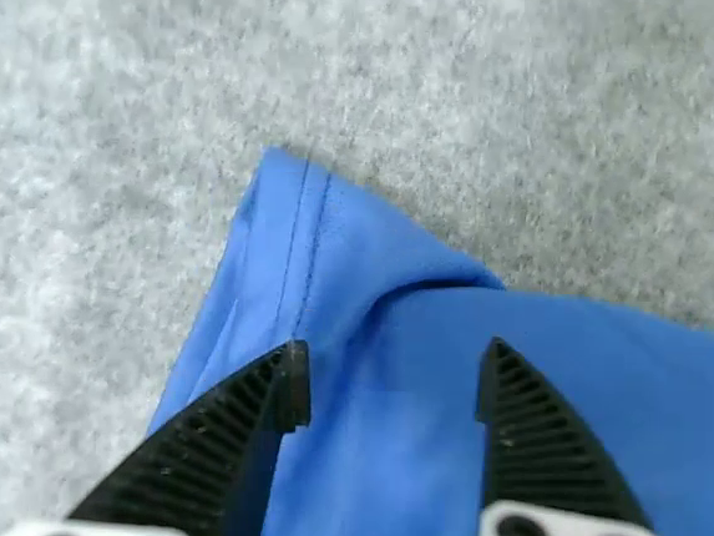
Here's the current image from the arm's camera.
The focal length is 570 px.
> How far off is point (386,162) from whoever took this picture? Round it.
0.14m.
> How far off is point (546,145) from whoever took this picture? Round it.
0.15m.
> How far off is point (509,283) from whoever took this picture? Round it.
0.15m.
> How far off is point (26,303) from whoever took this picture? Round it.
0.14m.
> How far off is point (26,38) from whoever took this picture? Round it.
0.14m.
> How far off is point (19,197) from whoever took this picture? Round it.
0.14m.
